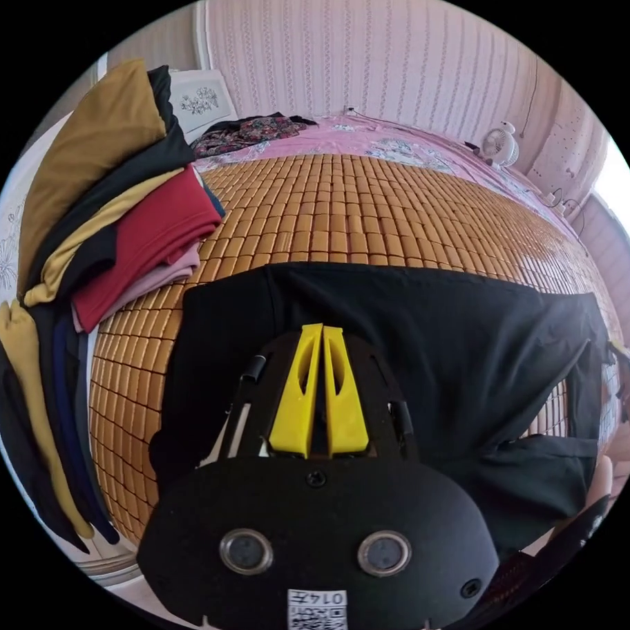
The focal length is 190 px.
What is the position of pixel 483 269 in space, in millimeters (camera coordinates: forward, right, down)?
(261, 296, -86)

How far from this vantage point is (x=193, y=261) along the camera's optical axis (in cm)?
25.3

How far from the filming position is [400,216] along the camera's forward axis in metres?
0.312

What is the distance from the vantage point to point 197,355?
7.87 inches

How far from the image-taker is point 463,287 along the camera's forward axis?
231 mm

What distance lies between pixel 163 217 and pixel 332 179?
36.0 cm

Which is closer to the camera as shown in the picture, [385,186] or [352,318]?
[352,318]

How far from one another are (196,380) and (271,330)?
0.342ft

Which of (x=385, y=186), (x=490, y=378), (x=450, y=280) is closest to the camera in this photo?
(x=490, y=378)

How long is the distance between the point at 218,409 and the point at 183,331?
11.4 cm

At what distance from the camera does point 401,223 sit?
0.991 feet

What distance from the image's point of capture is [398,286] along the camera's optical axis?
229 millimetres

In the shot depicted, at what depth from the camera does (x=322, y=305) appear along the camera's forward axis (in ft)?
0.705

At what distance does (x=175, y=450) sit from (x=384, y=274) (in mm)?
331

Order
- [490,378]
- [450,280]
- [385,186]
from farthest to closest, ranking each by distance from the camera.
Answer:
[385,186] > [450,280] > [490,378]

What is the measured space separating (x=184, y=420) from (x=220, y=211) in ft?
1.089

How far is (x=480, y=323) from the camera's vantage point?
19.9 centimetres

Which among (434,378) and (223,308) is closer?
(434,378)

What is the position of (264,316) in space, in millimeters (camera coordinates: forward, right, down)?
(214, -57, 2)

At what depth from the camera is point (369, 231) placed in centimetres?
29.1

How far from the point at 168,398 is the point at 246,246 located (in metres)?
0.242

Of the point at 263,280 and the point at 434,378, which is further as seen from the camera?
the point at 263,280

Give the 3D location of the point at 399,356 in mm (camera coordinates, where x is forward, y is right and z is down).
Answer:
(187, 88, 42)
